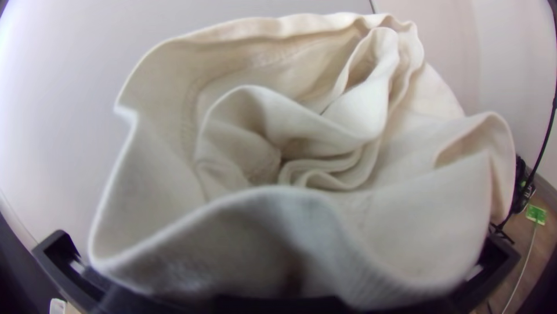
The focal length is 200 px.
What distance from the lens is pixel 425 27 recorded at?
454 mm

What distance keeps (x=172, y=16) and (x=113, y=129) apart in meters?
0.27

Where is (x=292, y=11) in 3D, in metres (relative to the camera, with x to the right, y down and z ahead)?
(0.029, -0.253, 0.358)

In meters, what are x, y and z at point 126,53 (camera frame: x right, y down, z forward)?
(-0.302, -0.158, 0.286)

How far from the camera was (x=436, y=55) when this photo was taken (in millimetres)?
498

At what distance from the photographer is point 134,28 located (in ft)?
0.90

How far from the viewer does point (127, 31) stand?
270mm

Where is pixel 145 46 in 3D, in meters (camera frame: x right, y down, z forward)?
(-0.259, -0.169, 0.296)

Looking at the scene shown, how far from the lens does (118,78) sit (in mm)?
297

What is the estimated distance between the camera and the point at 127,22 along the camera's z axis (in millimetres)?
261

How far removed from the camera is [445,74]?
1.747 ft

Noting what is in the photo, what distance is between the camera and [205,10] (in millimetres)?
309

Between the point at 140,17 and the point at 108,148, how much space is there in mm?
295

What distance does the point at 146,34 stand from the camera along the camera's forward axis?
0.29 metres
